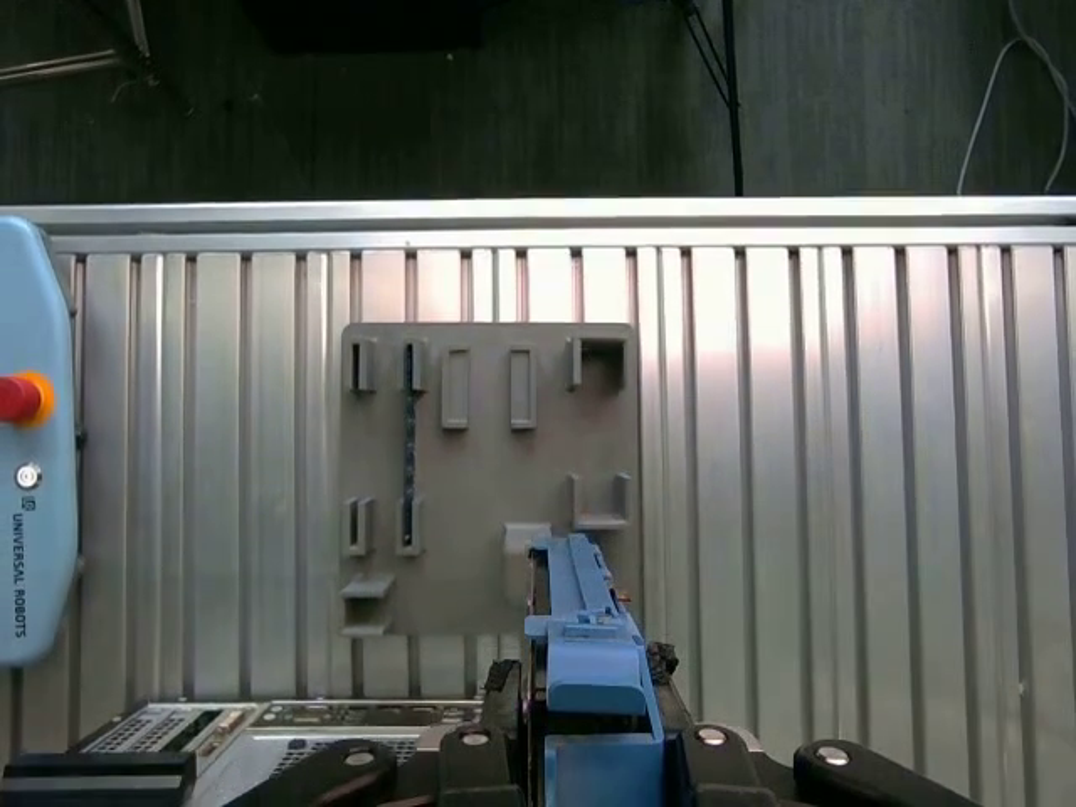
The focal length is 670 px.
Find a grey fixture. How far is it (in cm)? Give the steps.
Location: (490, 456)
Endpoints: (487, 325), (491, 631)
Size in the image = sqrt((491 - 487)**2 + (631 - 325)**2) = 306 px
Physical size ~ 21.2 cm
Depth = focal length * physical size / size in the image = 670 * 21.2 / 306 = 46.4 cm
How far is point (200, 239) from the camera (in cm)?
47.1
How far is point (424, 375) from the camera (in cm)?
45.8
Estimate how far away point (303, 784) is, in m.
0.10
